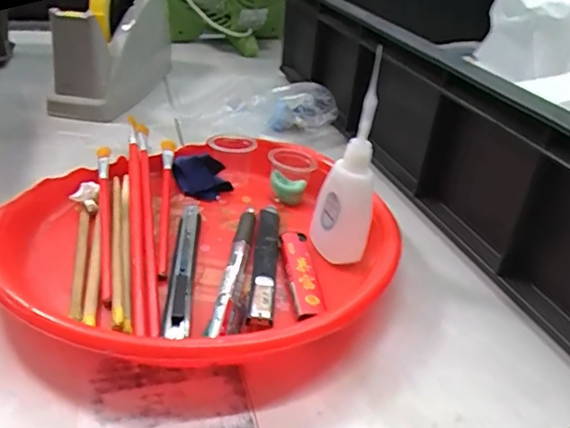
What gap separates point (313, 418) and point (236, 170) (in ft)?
0.77

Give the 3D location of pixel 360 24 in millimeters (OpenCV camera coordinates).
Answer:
(69, -171, 483)

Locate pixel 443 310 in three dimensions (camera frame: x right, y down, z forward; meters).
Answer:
(0.100, 0.061, 0.337)

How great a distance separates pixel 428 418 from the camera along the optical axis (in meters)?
0.26

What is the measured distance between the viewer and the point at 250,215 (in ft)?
1.23

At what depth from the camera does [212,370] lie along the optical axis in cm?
27.8

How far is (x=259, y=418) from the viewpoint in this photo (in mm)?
257

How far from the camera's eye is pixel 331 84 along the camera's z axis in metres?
0.55

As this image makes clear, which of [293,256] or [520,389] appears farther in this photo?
[293,256]

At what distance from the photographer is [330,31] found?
1.815ft

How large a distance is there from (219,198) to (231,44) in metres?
0.49

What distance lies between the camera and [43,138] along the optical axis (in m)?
0.54

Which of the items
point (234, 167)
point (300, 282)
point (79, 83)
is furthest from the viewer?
point (79, 83)

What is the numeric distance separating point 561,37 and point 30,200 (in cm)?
40.3

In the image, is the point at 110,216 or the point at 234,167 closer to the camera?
the point at 110,216

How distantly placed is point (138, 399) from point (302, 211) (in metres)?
0.20

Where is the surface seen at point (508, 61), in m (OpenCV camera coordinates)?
(0.199, -0.135, 0.475)

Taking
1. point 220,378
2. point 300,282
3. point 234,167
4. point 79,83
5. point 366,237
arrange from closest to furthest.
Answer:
point 220,378 → point 300,282 → point 366,237 → point 234,167 → point 79,83

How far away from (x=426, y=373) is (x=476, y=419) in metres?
0.04

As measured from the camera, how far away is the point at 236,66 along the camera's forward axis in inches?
26.97

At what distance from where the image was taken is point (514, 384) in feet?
0.94
